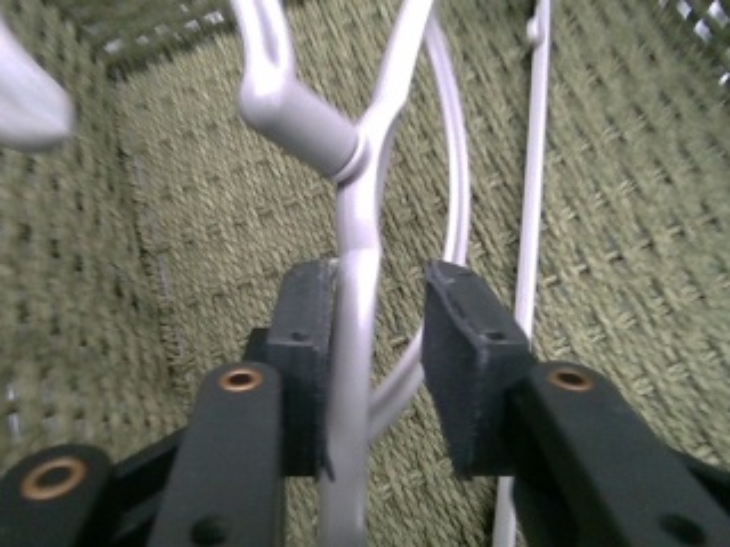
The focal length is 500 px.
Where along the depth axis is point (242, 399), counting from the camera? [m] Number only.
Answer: 0.066
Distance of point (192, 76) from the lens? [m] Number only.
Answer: 0.239
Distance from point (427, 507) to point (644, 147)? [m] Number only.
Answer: 0.167
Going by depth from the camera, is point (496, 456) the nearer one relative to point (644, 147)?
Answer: Yep.
